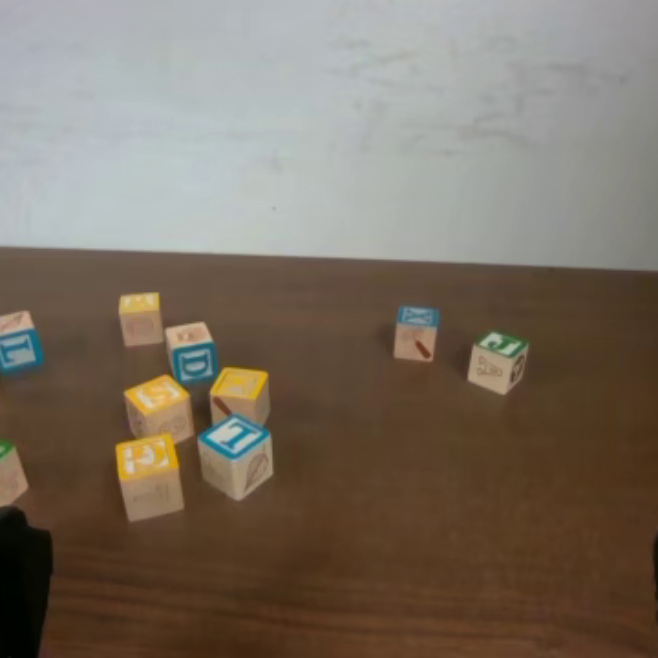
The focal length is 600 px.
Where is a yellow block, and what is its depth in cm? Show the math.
Pixel: (147, 456)
Edges: (117, 463), (175, 451)
Size in the image = sqrt((175 - 117)**2 + (463 - 451)**2) = 59 px
Actual size ~ 3.0 cm
Depth = focal length * actual size / size in the image = 600 * 3.0 / 59 = 30.5 cm
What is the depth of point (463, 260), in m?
0.62
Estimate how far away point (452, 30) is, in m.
0.52
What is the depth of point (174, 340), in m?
0.42
